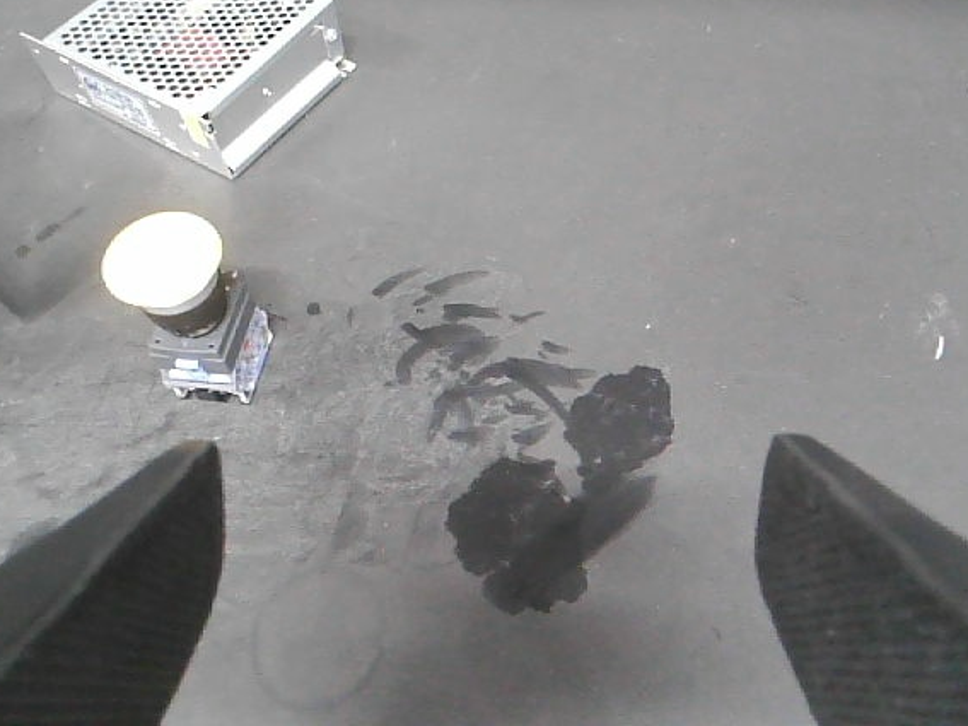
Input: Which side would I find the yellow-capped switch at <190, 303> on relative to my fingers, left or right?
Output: left
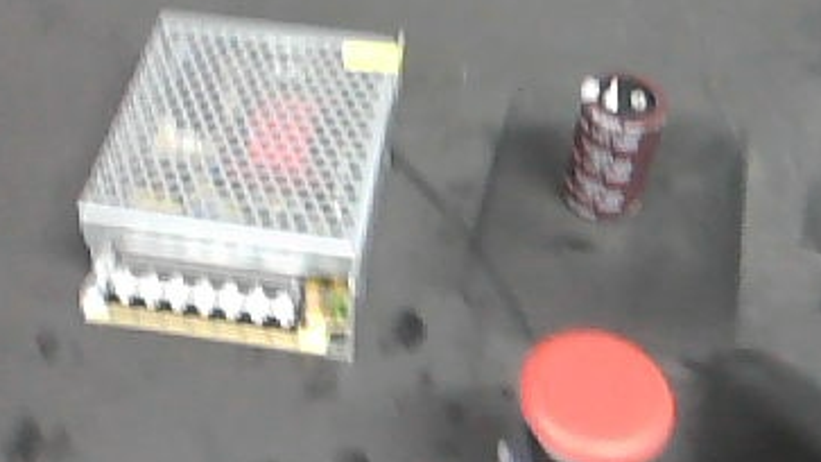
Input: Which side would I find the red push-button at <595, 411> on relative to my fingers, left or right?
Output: right
